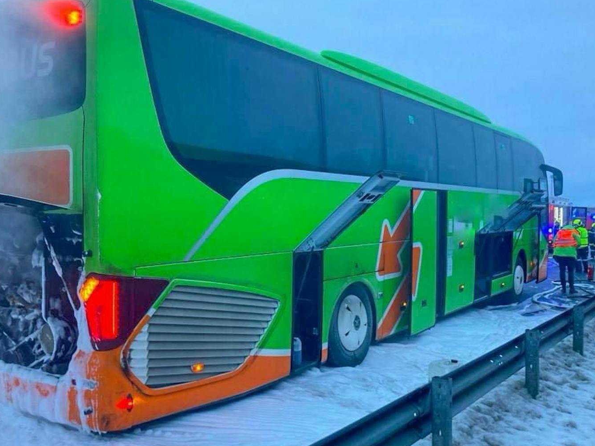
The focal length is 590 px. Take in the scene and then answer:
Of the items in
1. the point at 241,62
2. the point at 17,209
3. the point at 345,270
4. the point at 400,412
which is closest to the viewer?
the point at 400,412

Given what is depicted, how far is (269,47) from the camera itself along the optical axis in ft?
19.1

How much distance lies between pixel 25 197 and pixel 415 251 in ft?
17.4

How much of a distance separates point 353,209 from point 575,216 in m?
24.6

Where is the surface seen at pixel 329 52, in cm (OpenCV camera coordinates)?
(39, -210, 728)

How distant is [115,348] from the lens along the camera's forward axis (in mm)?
4248

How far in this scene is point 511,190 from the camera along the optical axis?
1231cm

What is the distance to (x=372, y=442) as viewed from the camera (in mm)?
3394

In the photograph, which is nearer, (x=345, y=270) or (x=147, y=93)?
(x=147, y=93)

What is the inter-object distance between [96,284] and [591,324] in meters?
8.25

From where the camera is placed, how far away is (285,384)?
20.3 ft

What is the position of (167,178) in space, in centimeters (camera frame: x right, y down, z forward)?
(-101, -34, 457)

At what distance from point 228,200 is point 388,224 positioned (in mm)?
3187

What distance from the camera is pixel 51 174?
14.7 ft

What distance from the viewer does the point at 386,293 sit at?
7755 mm

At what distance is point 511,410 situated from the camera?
5.33 m

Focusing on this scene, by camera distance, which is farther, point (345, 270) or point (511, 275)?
point (511, 275)

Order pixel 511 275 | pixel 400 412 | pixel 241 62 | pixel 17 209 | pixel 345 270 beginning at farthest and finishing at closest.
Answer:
1. pixel 511 275
2. pixel 345 270
3. pixel 241 62
4. pixel 17 209
5. pixel 400 412

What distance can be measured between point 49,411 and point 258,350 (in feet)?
6.10

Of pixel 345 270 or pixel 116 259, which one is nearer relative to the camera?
pixel 116 259

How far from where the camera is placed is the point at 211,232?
497 cm

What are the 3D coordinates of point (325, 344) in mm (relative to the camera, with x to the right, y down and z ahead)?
(319, 1361, 6549)

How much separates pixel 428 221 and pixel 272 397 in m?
3.99
